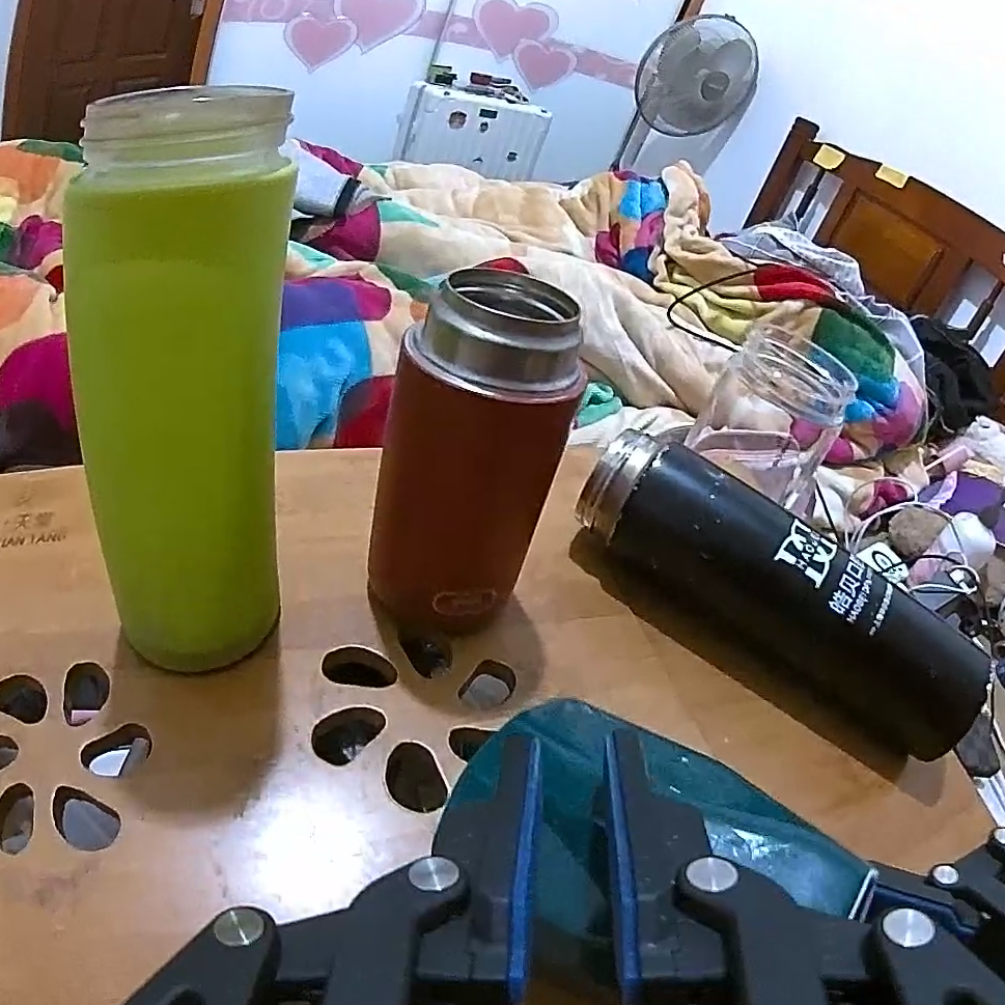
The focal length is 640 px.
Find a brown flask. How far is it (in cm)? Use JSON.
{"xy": [492, 382], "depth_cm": 17.4}
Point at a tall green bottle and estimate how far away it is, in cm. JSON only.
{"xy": [180, 204], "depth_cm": 9.5}
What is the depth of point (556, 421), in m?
0.190
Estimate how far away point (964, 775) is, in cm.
29.3
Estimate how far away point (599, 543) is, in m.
0.319
